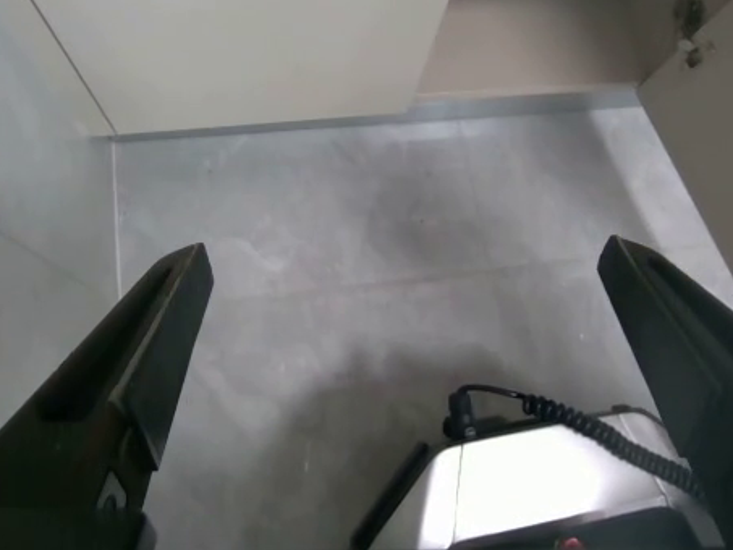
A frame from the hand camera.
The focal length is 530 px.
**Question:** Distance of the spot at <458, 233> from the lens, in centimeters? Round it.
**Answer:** 81 centimeters.

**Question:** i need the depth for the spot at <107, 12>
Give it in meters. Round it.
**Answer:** 0.46 meters.

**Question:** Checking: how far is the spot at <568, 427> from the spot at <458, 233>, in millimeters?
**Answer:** 376 millimeters.

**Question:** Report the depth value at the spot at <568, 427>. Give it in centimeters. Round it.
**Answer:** 51 centimeters.

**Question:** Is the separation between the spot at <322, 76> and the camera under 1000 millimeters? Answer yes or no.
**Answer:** Yes.

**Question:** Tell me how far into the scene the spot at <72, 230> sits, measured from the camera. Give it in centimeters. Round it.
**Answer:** 58 centimeters.

